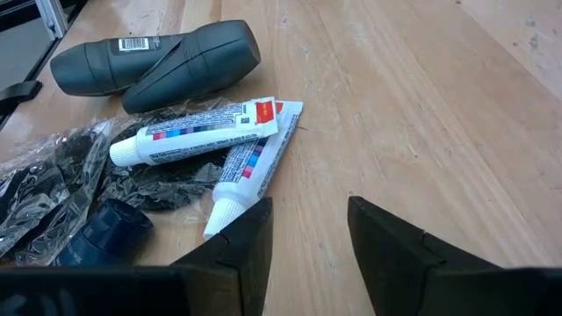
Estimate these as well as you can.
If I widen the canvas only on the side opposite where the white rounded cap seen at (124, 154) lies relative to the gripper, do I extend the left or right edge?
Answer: right
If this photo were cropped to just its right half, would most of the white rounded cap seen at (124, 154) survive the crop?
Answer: no
